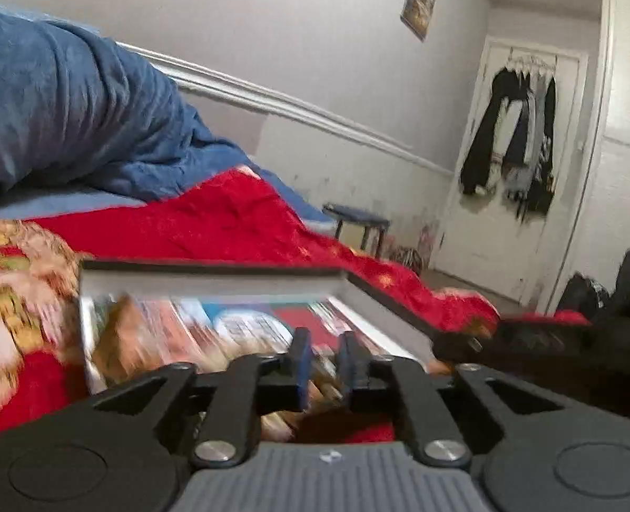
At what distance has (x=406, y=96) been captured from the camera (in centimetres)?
227.4

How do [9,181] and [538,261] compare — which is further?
[538,261]

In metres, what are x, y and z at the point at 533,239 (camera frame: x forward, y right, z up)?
(2.832, 1.762, 0.120)

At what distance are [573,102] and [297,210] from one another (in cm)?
293.5

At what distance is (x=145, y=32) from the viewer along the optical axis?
1026 mm

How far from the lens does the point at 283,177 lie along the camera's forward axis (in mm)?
1738

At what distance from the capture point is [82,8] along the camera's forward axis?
0.836 metres

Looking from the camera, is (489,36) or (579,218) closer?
(579,218)

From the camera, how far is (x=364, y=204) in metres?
2.310

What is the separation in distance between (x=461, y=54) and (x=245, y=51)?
6.870 feet

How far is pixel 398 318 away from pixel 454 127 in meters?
2.971

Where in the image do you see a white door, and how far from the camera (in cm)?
(510,139), 280.3 cm

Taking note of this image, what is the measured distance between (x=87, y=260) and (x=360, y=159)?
6.352 feet

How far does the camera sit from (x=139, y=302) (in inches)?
13.86

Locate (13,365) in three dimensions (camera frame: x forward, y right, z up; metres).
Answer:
(0.209, -0.214, -0.079)

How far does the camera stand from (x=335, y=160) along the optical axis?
6.435ft

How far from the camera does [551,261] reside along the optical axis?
2732 millimetres

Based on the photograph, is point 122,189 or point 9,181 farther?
point 122,189
